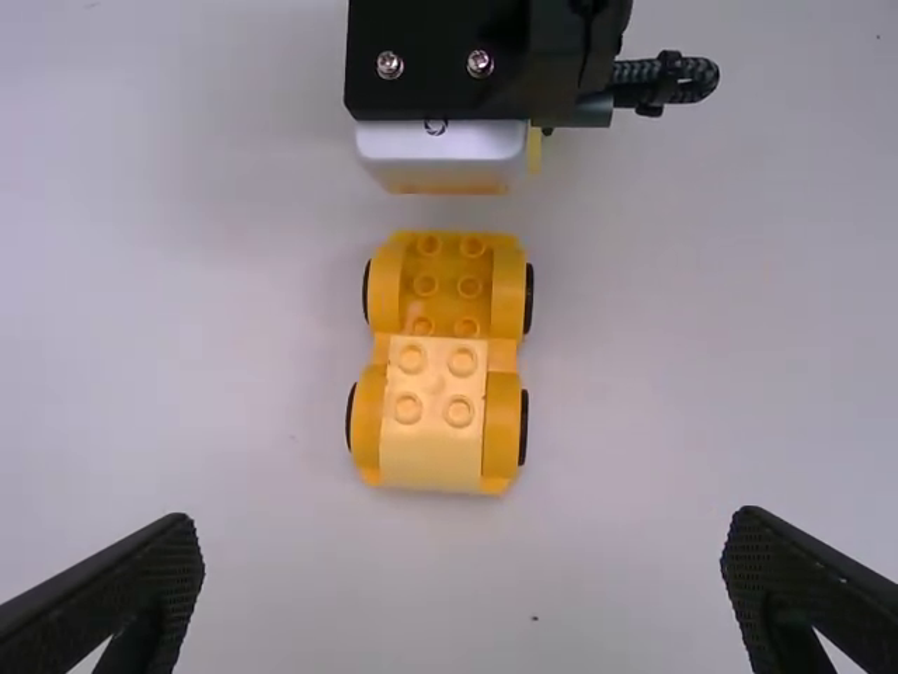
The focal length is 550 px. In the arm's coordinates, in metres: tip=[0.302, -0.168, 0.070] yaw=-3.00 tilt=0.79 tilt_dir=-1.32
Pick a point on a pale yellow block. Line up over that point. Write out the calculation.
Pale yellow block: pixel (435, 396)
Going straight down, the gripper lands at: (496, 535)
Gap right in the image: about -0.016 m
Gap up in the image: about 0.041 m
Image right, in the arm's axes = (cos(yaw), sin(yaw)) = (cos(-3.00), sin(-3.00)) = (-0.990, -0.141)
Image up, in the arm's axes = (-sin(yaw), cos(yaw)) = (0.141, -0.990)
Move = gap right * image right + gap up * image up = -0.016 * (-0.990, -0.141) + 0.041 * (0.141, -0.990) = (0.022, -0.038) m
Goal = tip + move = (0.302, -0.168) + (0.022, -0.038) = (0.324, -0.206) m
Distance to move = sqrt(0.022^2 + (-0.038)^2) = 0.044 m
Lined up to begin with (within 0.02 m)? 0.044 >= 0.02, so no
